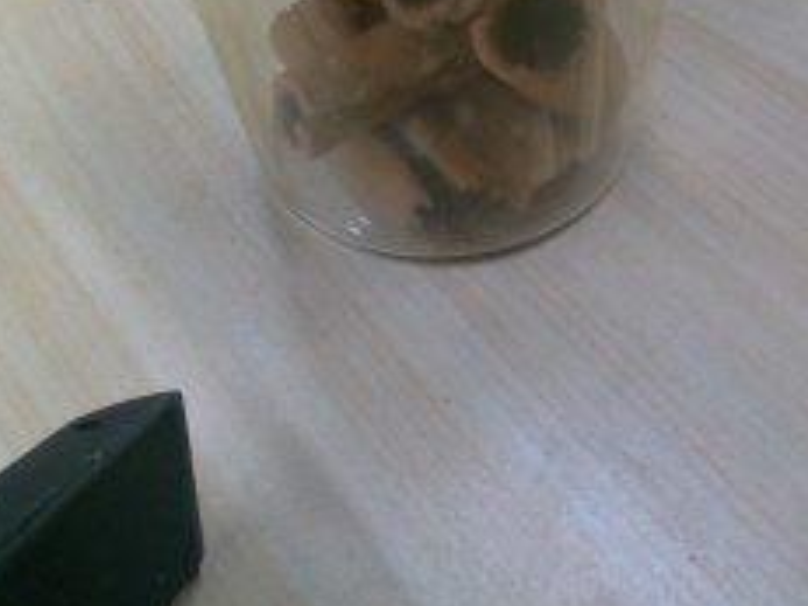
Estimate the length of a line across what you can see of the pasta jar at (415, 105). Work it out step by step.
Real size ≈ 5.8 cm
Endpoints: (239, 105), (638, 105)
Size in pixels = 638 - 239 = 399 px
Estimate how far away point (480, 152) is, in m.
0.102
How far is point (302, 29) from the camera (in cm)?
8.8
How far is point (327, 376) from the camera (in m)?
0.108
